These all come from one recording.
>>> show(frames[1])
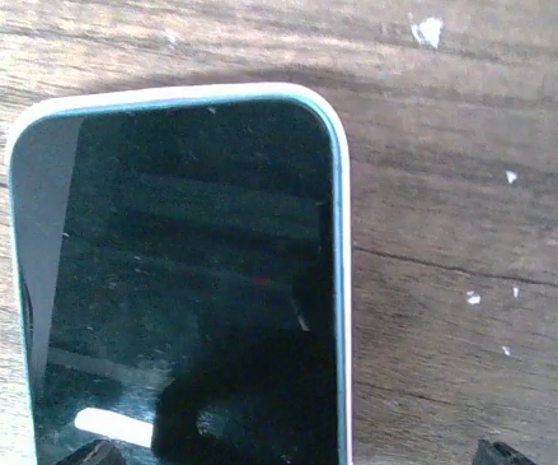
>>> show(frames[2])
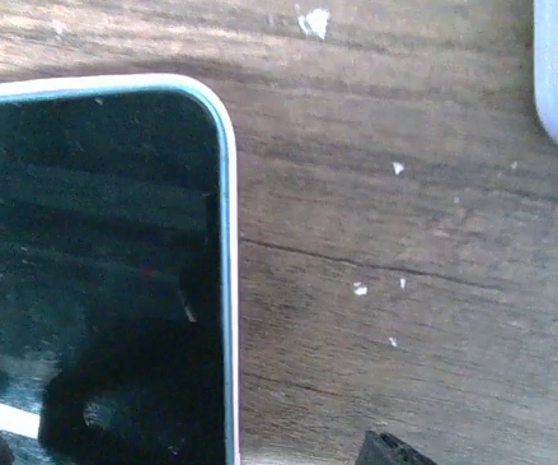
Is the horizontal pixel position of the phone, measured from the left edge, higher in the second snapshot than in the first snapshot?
no
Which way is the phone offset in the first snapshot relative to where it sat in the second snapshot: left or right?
right
